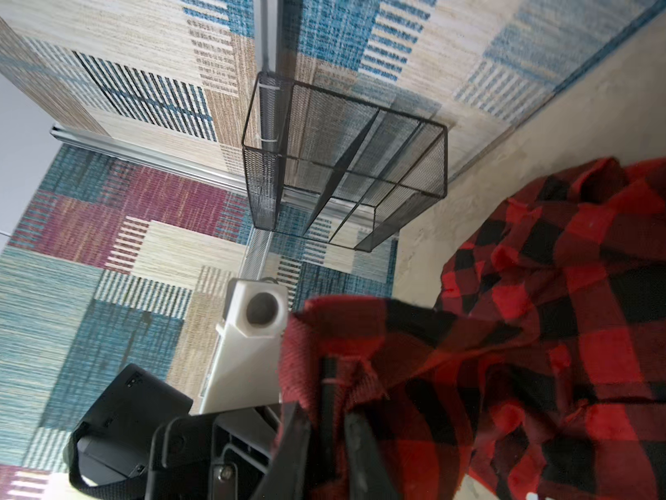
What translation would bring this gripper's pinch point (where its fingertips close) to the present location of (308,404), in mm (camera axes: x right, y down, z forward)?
(-4, -8, -14)

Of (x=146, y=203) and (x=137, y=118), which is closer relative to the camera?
(x=137, y=118)

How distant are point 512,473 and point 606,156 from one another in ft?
1.01

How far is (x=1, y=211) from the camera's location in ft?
2.07

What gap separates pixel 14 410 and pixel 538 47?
1.11 m

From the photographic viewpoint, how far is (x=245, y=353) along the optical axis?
6.96 inches

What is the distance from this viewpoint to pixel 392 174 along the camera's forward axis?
61.3 cm

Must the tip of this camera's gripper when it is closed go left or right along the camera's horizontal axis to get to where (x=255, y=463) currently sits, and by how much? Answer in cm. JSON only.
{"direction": "left", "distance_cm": 3.2}

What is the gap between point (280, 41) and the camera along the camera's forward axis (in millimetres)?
373

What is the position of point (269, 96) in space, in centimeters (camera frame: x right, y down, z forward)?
(-10.1, -22.7, 44.1)

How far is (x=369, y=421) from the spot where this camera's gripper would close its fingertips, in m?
0.02

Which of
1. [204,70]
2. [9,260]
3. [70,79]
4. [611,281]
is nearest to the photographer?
[611,281]

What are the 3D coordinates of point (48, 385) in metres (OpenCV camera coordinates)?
(-0.634, 0.282, 0.614)

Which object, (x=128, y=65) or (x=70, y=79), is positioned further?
(x=70, y=79)

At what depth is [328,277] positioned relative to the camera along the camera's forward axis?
0.80 m

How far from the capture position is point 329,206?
0.80m

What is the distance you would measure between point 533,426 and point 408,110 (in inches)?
17.02

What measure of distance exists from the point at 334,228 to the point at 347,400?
0.76 m

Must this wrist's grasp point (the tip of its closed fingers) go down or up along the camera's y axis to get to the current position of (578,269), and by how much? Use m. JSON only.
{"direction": "up", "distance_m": 0.032}

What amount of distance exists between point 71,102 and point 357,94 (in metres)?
0.63

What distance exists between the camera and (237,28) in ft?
1.26

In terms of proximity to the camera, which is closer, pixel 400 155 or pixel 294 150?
pixel 400 155

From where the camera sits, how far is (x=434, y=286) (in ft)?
1.79

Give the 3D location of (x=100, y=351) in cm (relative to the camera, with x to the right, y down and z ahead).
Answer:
(-54.5, 22.3, 64.7)

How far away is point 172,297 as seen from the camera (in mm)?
704

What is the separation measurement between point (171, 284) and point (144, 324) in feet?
0.35

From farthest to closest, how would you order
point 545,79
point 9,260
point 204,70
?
point 9,260, point 204,70, point 545,79
